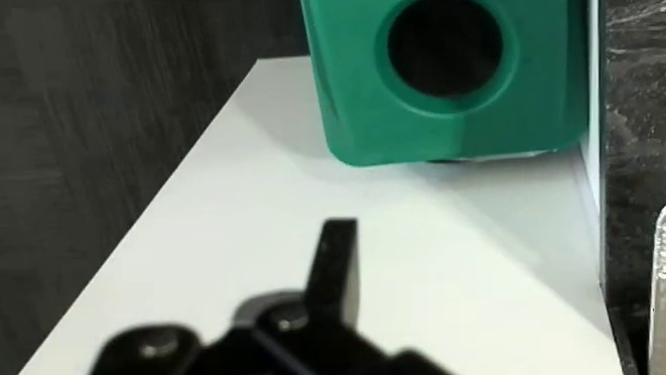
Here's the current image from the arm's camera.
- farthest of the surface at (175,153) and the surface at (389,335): surface at (175,153)
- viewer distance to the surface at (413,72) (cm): 81.4
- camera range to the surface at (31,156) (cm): 170.6
